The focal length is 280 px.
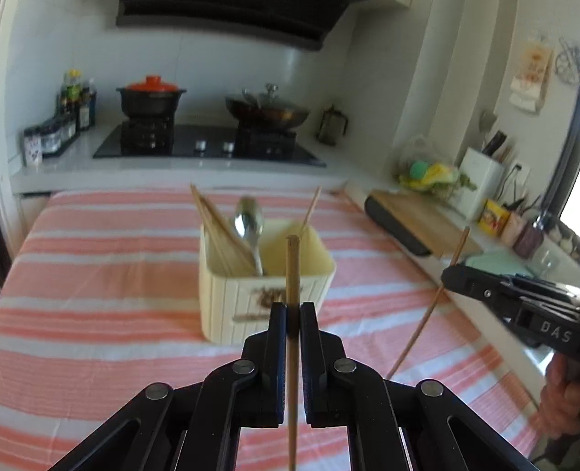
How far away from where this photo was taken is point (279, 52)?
106.0 centimetres

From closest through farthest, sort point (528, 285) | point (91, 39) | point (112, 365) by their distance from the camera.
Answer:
point (528, 285), point (112, 365), point (91, 39)

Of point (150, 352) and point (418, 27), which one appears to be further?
point (418, 27)

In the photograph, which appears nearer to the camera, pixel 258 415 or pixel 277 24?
pixel 258 415

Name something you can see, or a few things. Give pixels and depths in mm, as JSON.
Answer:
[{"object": "desk", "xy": [111, 302], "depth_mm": 341}, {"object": "holder", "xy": [265, 289], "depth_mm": 303}]

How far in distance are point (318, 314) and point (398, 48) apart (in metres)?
1.036

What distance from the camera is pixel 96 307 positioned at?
1.062 ft

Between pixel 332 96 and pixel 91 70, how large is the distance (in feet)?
3.698

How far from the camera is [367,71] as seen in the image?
104.1 cm

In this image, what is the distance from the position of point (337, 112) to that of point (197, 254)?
1.001 metres

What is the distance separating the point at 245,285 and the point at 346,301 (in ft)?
0.780

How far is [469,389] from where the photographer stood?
0.341m

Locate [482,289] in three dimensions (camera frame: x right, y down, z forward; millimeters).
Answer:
(128, 35, 153)

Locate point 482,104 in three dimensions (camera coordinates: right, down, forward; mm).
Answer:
(726, -500, 793)

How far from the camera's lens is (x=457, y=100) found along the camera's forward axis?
850 millimetres

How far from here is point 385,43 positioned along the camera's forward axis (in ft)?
3.014

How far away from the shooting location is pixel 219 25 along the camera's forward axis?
2.752ft

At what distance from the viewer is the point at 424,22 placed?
71.9 cm
